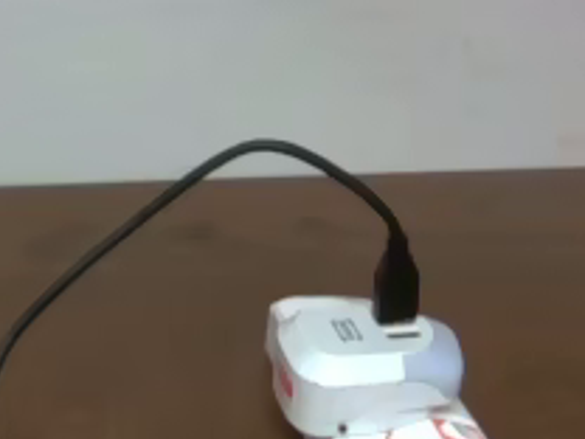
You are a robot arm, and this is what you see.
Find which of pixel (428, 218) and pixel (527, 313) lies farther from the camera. pixel (428, 218)
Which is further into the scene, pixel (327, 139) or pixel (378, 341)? pixel (327, 139)
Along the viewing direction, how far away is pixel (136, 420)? approx. 39.0 cm
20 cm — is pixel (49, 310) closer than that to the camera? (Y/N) N
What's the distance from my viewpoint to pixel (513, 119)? approx. 68.4 cm
